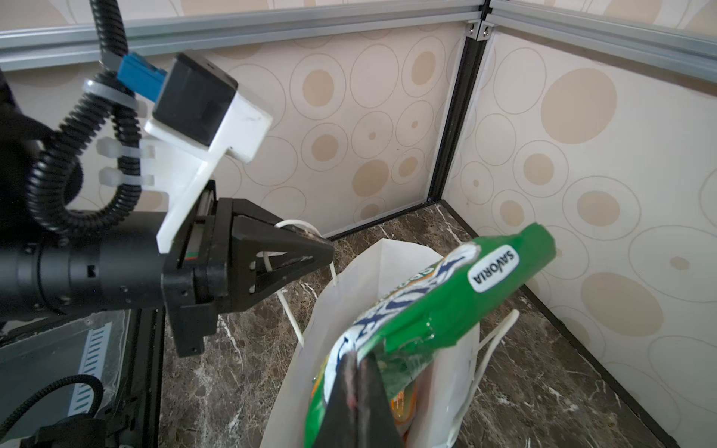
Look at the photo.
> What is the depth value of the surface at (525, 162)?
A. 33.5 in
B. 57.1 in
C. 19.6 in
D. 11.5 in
C. 19.6 in
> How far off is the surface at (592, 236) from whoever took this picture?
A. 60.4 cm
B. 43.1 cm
B. 43.1 cm
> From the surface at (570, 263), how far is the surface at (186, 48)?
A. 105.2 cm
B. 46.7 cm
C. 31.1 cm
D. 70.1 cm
D. 70.1 cm
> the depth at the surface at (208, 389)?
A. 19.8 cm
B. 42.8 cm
B. 42.8 cm
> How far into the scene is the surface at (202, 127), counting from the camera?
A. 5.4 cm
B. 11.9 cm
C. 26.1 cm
B. 11.9 cm
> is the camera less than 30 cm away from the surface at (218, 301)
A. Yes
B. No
A. Yes
